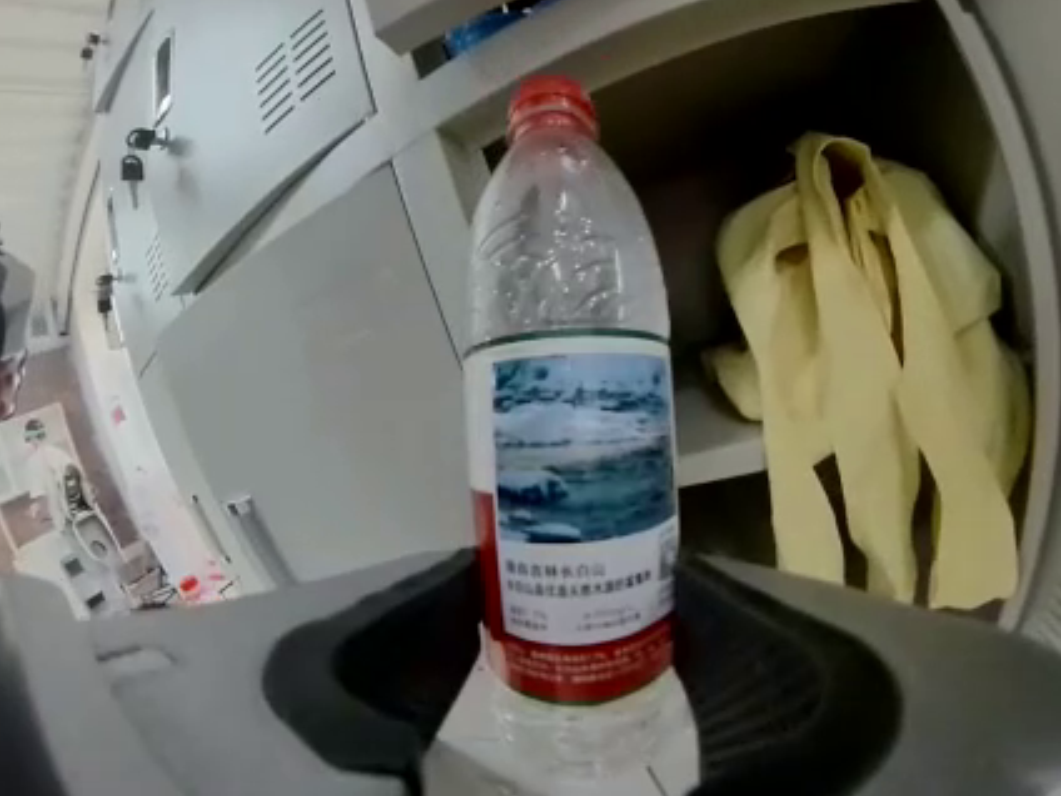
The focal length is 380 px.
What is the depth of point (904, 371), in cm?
16.5
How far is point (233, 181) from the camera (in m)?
0.19
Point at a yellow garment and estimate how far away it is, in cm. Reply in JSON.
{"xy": [874, 361], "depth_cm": 17.7}
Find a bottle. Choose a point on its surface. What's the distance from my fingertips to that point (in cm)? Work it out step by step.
Where the fingertips would meet: at (544, 549), depth ≈ 10.7 cm
Bottle: at (569, 361), depth ≈ 8.7 cm
Ahead = object depth − fingertip depth = 8.7 − 10.7 = -2.0 cm
Right of the fingertips ≈ 0.7 cm
Down from the fingertips ≈ -5.5 cm
Straight-line distance = √(ahead² + right² + down²) = √((-2.0)² + 0.7² + (-5.5)²) = 5.9 cm
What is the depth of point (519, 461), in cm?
8.7
